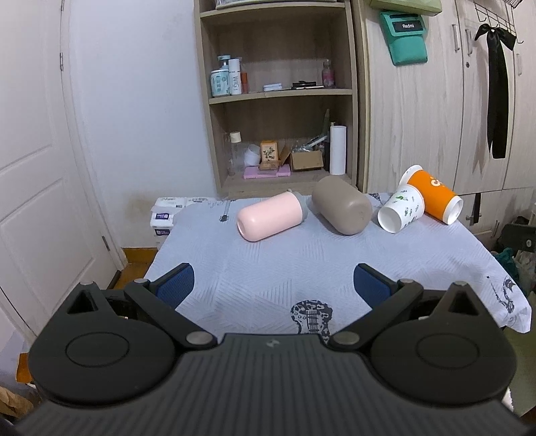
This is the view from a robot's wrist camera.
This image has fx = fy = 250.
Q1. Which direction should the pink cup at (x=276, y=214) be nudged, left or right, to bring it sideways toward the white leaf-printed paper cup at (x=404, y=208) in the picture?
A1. right

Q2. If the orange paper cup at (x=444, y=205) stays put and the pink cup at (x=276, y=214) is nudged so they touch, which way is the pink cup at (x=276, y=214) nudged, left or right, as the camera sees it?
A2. right

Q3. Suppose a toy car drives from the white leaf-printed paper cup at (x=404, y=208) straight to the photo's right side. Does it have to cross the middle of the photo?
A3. no

